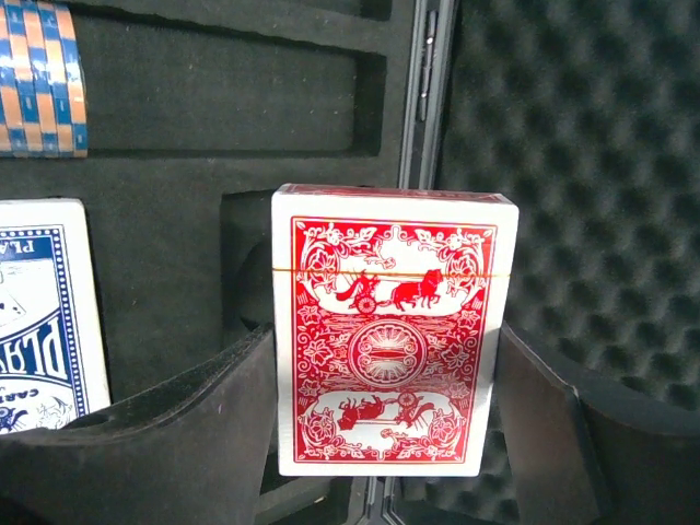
- how far away is the spot at <164, 433> from the spot at <267, 138>
Report lengths in cm. No need to be exact.
= 15
- I'd like to know the distance between the spot at <671, 354> and the spot at <471, 305>. Report lengths in cm. No need to be exact.
= 17
- Checking: how far is the spot at <471, 305> from my camera right now in cm? No need to be exact.
= 12
